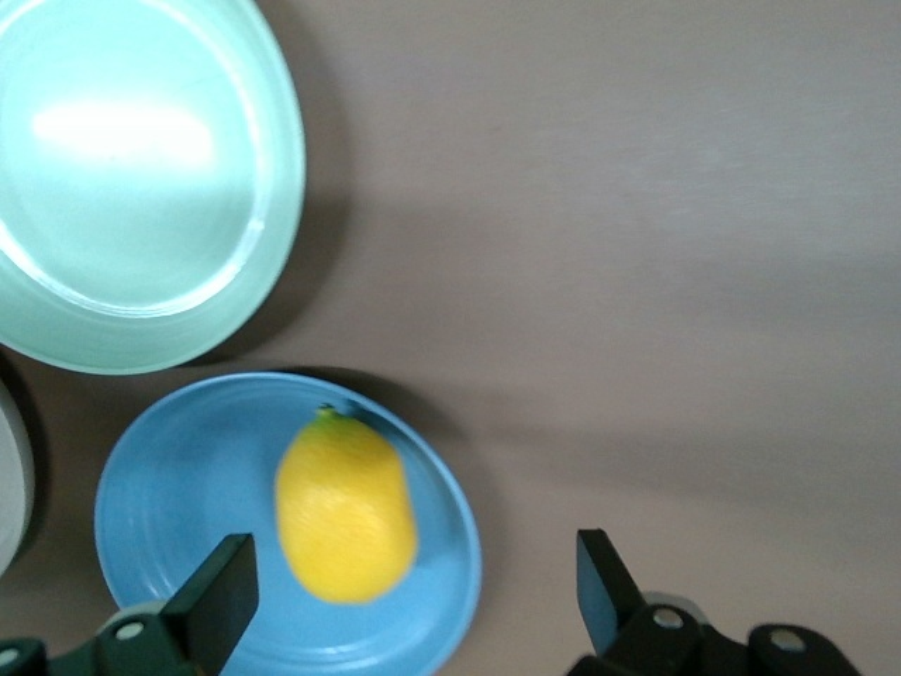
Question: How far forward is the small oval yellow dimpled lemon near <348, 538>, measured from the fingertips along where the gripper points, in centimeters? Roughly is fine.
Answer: about 6 centimeters

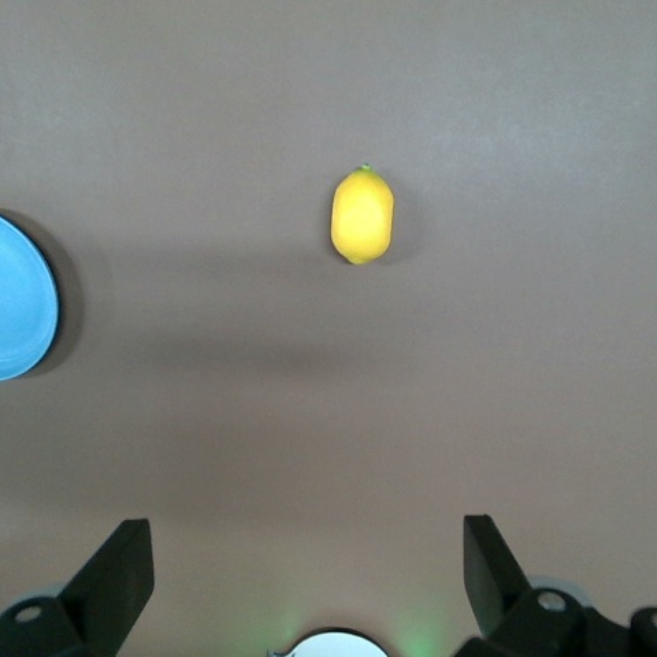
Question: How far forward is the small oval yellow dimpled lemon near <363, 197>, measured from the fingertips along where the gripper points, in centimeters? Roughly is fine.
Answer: about 32 centimeters

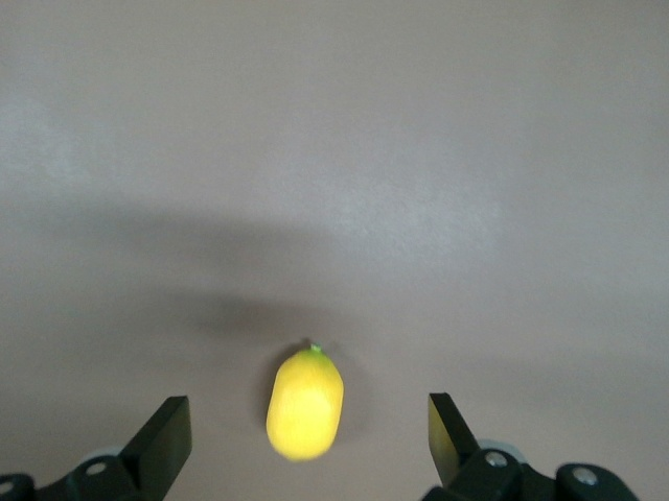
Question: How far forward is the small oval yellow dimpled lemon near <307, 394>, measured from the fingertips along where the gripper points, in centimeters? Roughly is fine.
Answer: about 13 centimeters

